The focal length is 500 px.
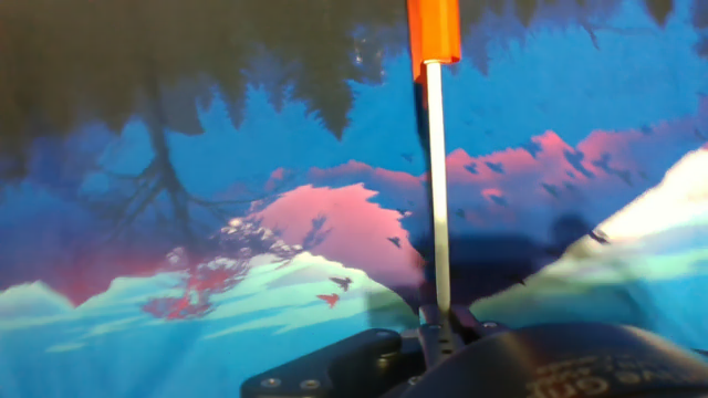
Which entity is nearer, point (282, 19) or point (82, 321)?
point (282, 19)

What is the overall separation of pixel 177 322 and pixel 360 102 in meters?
0.261

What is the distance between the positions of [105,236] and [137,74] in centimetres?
14.8

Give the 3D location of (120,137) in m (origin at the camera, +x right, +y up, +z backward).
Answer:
(-0.214, 0.056, -0.445)

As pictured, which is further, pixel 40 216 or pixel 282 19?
pixel 40 216

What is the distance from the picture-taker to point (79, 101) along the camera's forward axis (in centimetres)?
44.2

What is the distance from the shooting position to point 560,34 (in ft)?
1.358

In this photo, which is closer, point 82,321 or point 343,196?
point 343,196

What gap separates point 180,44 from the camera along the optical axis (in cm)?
43.1

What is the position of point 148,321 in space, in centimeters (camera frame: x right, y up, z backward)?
(-19.7, -11.1, -46.5)

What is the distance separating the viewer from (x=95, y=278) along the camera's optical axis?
1.519 ft

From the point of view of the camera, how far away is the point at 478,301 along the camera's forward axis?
44.5 cm

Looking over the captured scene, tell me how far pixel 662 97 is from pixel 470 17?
0.565 ft

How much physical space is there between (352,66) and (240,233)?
17.7 cm

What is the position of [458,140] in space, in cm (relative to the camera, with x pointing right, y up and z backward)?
(8.3, 5.1, -42.9)

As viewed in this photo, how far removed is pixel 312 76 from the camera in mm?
428

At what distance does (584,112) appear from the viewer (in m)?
0.421

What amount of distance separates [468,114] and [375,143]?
0.082m

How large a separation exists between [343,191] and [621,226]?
0.240m

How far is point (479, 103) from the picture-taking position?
0.424 meters

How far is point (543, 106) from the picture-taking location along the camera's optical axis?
0.422m
